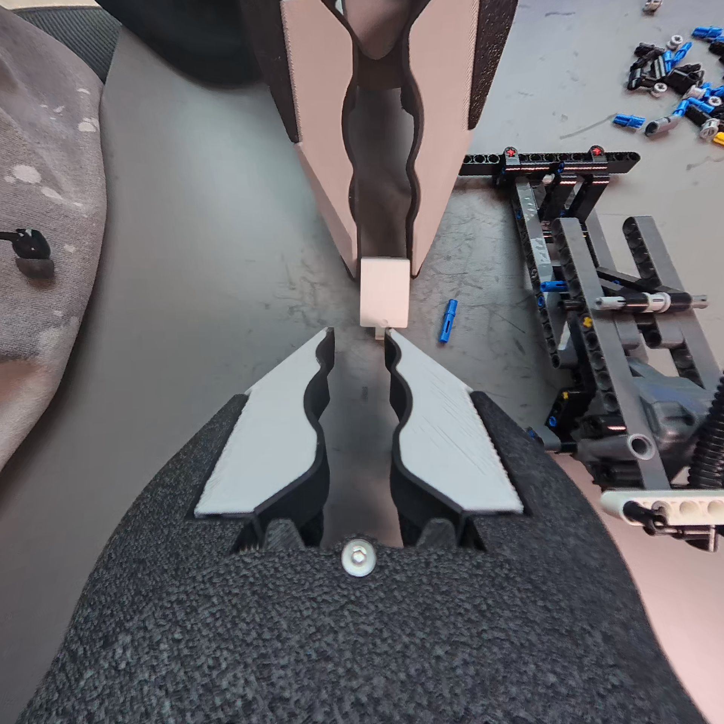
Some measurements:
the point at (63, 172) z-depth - 16 centimeters
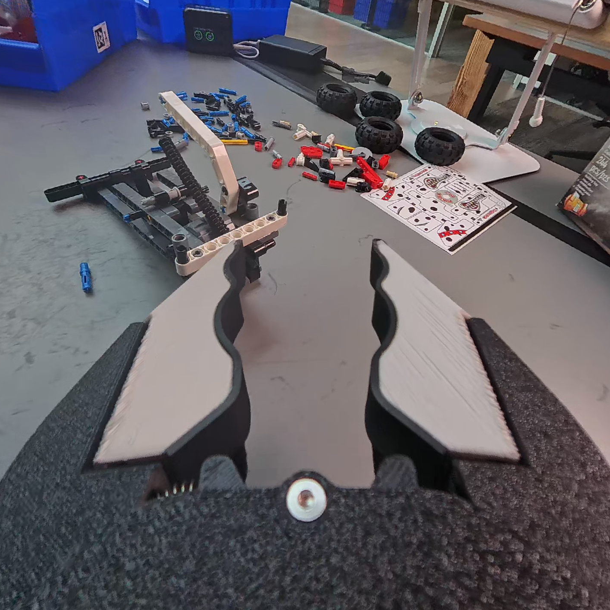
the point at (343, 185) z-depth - 33 centimeters
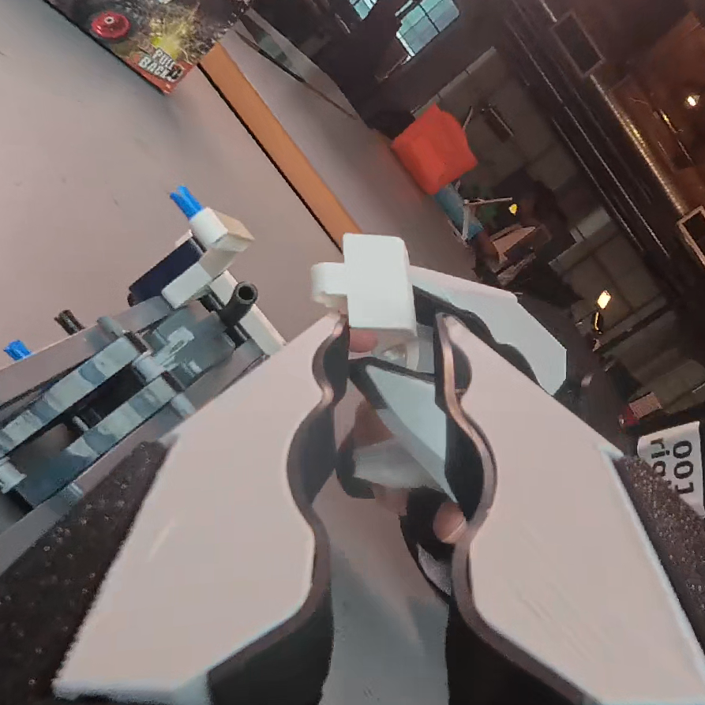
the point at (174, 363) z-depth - 23 centimeters
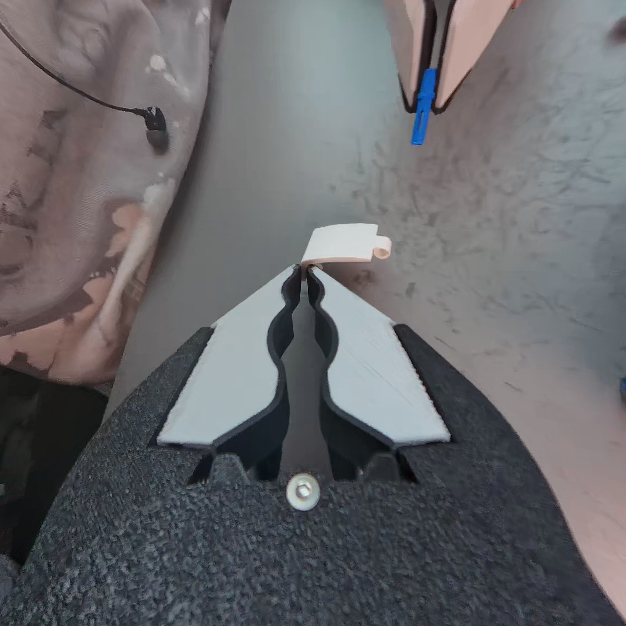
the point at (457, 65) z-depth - 10 centimeters
